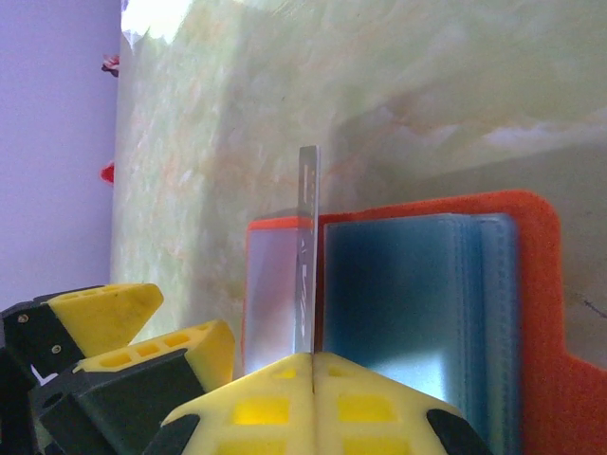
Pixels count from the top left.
range to the open card holder at x=536, y=275 (inches): 3.1
farther from lens, the spot at x=590, y=295 or the spot at x=225, y=143: spot at x=225, y=143
the open card holder at x=536, y=275 to the spot at x=217, y=201 straight line (inches): 7.2
measured depth of the spot at x=69, y=245 (inches): 22.3
the spot at x=425, y=262 vs the spot at x=172, y=173 closest: spot at x=425, y=262
the spot at x=428, y=183–the spot at x=425, y=262 distance (inches): 1.3
range the spot at x=172, y=173 to the spot at x=225, y=143 (inches): 4.0
